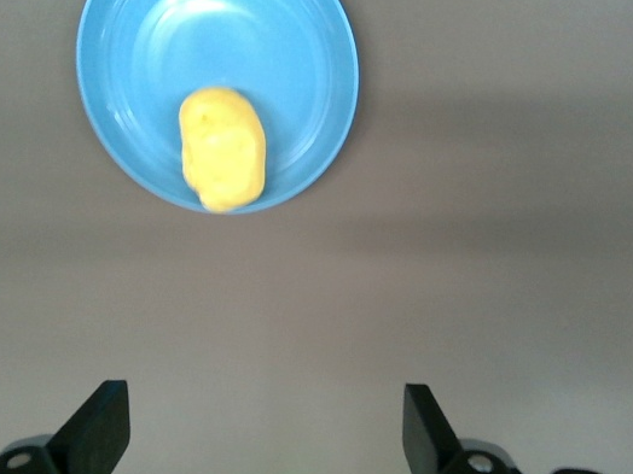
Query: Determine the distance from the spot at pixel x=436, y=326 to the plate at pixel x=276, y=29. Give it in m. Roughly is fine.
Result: Looks like 0.30 metres.
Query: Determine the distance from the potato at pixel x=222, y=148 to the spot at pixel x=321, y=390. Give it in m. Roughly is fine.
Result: Looks like 0.28 metres.
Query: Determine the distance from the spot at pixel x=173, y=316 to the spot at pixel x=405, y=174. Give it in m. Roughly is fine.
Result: Looks like 0.25 metres.
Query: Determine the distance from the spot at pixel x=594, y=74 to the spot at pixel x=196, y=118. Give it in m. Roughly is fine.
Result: Looks like 0.29 metres.
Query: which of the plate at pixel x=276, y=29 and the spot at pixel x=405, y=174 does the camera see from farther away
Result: The spot at pixel x=405, y=174 is deeper.
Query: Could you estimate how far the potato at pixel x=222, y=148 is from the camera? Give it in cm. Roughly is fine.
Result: The potato at pixel x=222, y=148 sits about 31 centimetres away.
